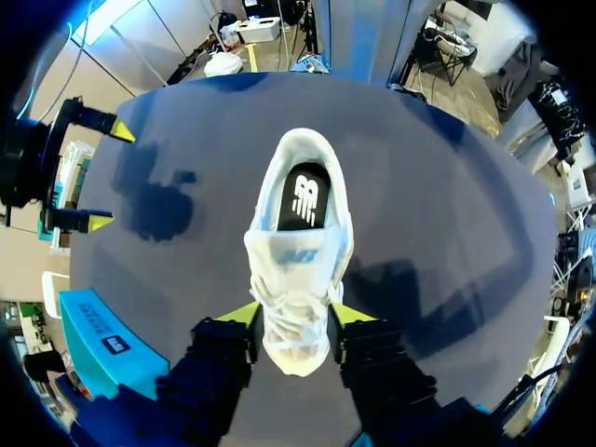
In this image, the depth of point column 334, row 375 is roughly 9 inches.
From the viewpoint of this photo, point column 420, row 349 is 9 inches away.
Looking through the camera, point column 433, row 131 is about 11 inches away.
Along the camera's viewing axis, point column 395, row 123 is 11 inches out.
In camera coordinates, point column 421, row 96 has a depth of 27 inches.
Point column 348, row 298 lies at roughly 10 inches from the camera.
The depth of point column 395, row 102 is 11 inches.
